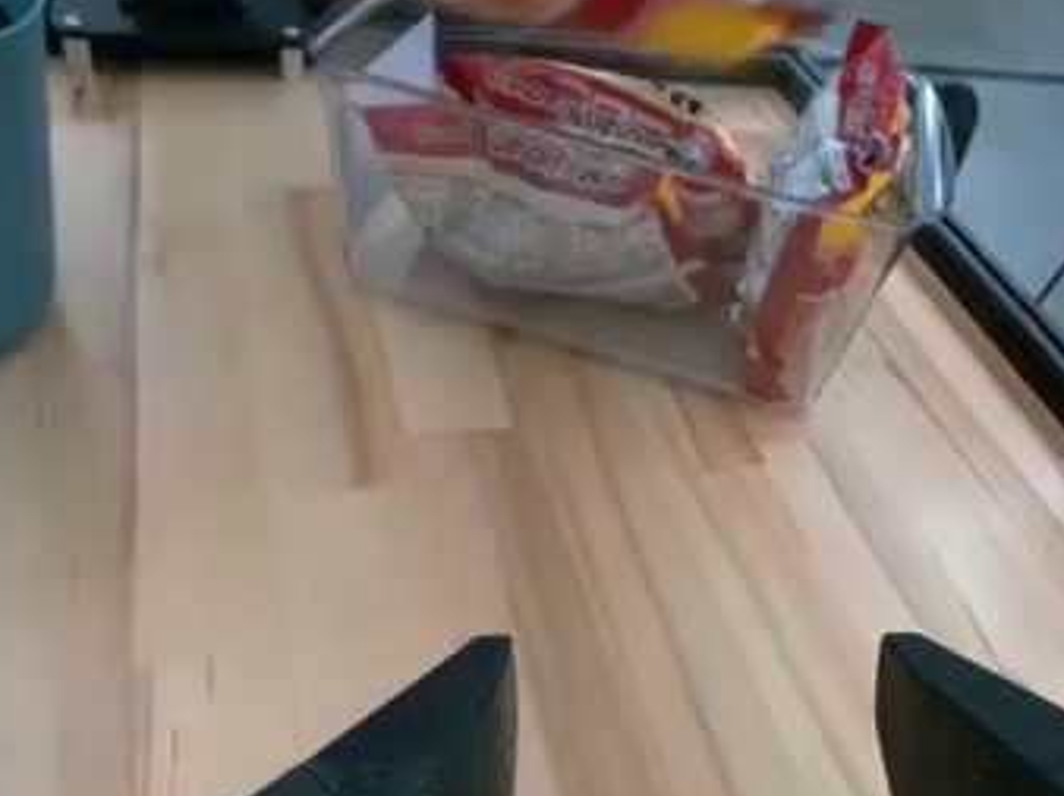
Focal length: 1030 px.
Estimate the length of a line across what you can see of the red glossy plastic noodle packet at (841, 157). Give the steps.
Actual size ≈ 15.6 cm
Edges: (781, 396), (874, 27)
Apparent size = √((874 − 781)² + (396 − 27)²) = 381 px
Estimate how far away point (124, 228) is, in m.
0.441
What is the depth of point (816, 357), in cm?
41.1
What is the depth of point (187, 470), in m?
0.351
